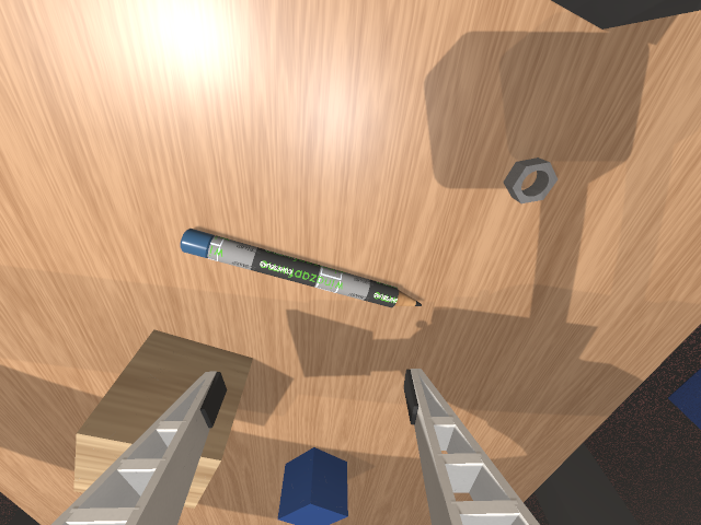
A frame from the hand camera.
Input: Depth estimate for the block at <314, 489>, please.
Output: 22.0cm
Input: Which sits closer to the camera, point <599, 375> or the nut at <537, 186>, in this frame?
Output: the nut at <537, 186>
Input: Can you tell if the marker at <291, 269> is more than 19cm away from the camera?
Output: no
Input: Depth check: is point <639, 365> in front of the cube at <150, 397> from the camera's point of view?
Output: no
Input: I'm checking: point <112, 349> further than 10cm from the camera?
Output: yes
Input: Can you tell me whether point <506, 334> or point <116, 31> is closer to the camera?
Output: point <116, 31>
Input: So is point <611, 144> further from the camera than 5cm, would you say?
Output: yes
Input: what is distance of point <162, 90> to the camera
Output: 10.7cm
